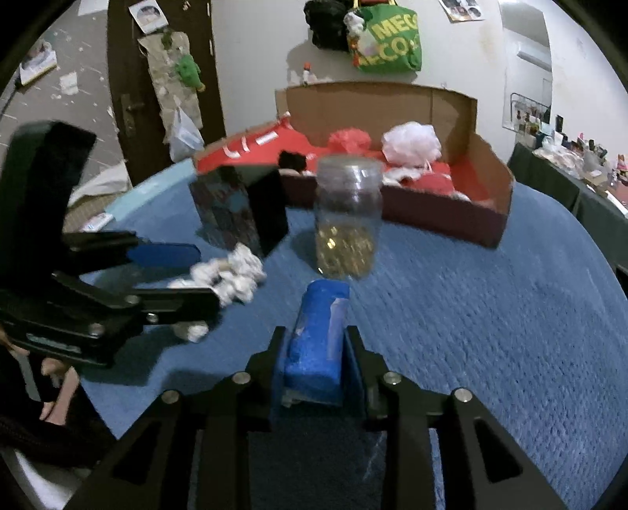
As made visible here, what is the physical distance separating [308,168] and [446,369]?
0.31m

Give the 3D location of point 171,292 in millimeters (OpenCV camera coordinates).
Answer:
(-72, 10, 105)

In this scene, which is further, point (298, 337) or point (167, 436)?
point (298, 337)

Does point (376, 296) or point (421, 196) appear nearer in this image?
point (376, 296)

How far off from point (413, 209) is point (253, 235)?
0.13 meters

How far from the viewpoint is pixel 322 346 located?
10.5 centimetres

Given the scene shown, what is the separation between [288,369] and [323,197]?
9.5cm

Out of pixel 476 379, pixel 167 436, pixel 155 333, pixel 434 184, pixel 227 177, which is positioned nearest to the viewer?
pixel 167 436

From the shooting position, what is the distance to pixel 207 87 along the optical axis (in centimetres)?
111.4

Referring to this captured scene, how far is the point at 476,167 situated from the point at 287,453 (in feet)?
1.17

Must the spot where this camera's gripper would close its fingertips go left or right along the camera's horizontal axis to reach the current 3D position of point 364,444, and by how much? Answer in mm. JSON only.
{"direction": "right", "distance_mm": 21}

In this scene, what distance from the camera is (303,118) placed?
1.334ft

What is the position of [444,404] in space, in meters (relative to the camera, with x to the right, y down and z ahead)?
(0.044, 0.045, 0.065)

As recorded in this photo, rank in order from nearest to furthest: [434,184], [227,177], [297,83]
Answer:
[227,177]
[434,184]
[297,83]

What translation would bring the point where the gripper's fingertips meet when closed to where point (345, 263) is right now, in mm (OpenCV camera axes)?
(19, -42, 26)

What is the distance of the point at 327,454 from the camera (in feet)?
0.27

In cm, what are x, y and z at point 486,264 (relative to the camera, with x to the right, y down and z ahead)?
(14.2, -0.6, 16.2)

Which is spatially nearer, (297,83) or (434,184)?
(434,184)

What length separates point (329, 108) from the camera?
1.226 feet

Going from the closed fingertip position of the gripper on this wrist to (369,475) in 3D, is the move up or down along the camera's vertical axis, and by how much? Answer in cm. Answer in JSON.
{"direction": "down", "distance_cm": 4.9}

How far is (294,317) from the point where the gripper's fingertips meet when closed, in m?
0.02

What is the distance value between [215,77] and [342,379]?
1846mm

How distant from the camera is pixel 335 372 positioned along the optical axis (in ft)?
0.32

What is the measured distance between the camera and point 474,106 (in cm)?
24.5

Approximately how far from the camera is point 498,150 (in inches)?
33.36

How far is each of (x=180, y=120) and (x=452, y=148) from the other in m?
1.32

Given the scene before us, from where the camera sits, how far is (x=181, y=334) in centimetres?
12.4
